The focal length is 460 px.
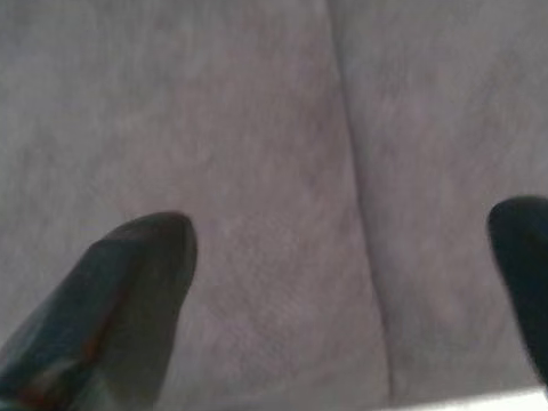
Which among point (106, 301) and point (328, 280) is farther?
point (328, 280)

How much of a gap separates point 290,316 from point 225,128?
0.344ft

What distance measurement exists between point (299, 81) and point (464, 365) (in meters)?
0.181

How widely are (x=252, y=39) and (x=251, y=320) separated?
0.490ft

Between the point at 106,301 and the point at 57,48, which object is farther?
the point at 57,48

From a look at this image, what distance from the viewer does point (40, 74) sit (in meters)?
0.252

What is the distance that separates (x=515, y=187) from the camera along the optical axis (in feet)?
0.736

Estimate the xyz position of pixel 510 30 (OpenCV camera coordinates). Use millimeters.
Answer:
(118, -88, 227)

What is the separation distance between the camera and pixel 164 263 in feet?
0.264

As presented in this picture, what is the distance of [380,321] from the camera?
25.1 centimetres

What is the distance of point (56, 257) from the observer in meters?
0.243

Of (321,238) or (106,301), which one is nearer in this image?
(106,301)

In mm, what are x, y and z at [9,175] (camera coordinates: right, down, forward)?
(-136, -16, 247)

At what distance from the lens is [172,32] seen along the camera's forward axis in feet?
0.823

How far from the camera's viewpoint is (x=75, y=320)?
2.40 inches

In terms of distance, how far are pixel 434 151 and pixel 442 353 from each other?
112 millimetres

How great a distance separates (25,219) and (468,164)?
229 mm

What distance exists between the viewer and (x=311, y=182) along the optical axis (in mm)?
244

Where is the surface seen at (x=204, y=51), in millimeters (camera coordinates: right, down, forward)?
(-36, -81, 249)

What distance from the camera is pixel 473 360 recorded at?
0.811 feet

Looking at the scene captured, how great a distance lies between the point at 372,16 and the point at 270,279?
0.151 meters
